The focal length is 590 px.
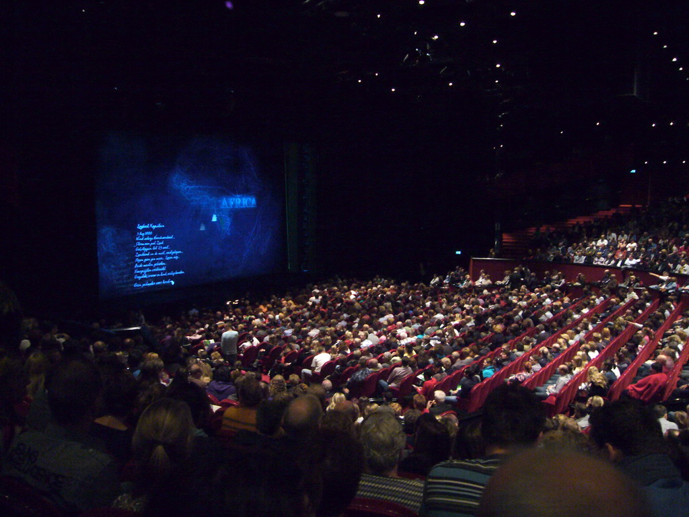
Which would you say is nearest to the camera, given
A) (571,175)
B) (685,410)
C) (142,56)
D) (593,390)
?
(685,410)

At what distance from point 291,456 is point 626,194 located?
27.2 m

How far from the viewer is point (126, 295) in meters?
13.5

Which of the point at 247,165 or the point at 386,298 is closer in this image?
the point at 386,298

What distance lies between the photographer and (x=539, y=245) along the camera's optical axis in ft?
67.5

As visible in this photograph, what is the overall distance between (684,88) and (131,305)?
663 inches

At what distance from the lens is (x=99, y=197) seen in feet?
42.3

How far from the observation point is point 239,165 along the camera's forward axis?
54.3 feet

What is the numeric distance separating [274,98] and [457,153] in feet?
26.9

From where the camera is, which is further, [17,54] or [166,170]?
[166,170]

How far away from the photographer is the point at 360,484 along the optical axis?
227 cm

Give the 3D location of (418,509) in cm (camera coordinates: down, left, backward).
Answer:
(91, -27, -212)

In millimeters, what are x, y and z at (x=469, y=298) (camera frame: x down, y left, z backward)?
(988, -3081, -14477)

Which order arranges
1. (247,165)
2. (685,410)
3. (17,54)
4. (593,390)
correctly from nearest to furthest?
(685,410) → (593,390) → (17,54) → (247,165)

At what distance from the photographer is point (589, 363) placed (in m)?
7.74

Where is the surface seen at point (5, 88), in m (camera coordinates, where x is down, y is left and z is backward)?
(-2.86, 5.70, -9.87)

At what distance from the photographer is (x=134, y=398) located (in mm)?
3059

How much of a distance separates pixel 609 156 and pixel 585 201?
217cm

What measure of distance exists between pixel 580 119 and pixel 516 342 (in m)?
12.0

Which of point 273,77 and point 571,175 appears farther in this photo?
point 571,175

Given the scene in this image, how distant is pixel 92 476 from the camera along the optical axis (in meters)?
2.00

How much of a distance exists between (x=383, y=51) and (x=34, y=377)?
1130 centimetres

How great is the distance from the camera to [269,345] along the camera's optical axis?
10195 millimetres
